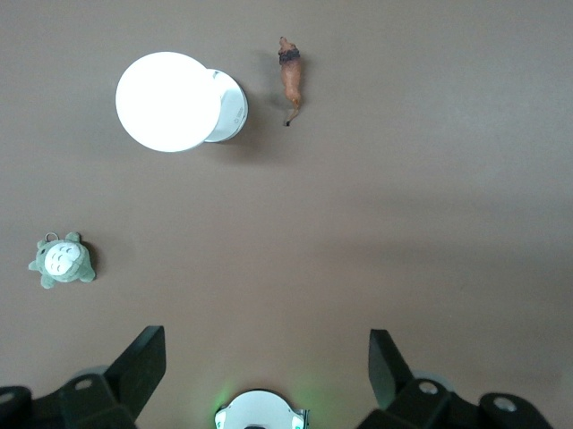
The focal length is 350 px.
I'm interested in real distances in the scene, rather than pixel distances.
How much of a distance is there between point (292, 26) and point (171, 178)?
1.112 ft

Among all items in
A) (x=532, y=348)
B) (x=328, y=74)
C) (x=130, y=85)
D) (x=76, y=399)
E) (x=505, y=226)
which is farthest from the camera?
(x=532, y=348)

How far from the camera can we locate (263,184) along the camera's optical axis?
0.636 meters

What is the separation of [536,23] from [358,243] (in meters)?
0.471

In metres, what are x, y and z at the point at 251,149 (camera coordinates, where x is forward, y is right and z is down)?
(0.624, -0.069, -0.124)

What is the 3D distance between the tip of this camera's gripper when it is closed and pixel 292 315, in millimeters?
541

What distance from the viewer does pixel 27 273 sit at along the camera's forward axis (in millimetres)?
684

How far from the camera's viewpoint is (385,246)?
0.655 meters

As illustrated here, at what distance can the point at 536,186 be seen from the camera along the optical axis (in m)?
0.625

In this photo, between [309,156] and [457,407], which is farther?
[309,156]

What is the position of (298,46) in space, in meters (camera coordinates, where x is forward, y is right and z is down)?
(0.587, 0.016, -0.292)

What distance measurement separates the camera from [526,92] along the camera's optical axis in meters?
0.592

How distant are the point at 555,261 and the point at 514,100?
0.315 meters

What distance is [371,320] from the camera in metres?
0.687

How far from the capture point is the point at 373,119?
0.608m

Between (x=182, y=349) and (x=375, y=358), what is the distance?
0.665m

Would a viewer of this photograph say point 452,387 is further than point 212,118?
Yes

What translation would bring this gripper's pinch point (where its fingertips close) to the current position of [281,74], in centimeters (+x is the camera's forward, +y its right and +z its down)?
(38.8, -0.2, -29.2)

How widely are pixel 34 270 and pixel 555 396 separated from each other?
1.089 meters

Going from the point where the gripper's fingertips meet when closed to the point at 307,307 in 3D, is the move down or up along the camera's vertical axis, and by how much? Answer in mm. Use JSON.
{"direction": "down", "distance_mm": 113}

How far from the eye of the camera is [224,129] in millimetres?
583

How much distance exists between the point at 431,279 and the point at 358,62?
423 mm

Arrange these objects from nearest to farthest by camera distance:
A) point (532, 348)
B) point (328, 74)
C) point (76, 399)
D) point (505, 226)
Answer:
point (76, 399) → point (328, 74) → point (505, 226) → point (532, 348)

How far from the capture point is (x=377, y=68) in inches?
23.24

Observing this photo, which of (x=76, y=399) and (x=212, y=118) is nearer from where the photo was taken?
(x=76, y=399)

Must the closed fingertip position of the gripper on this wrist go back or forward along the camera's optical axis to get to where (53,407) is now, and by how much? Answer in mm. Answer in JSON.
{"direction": "back", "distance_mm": 64}

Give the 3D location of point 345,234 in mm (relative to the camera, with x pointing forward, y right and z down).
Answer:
(652, 105, 31)
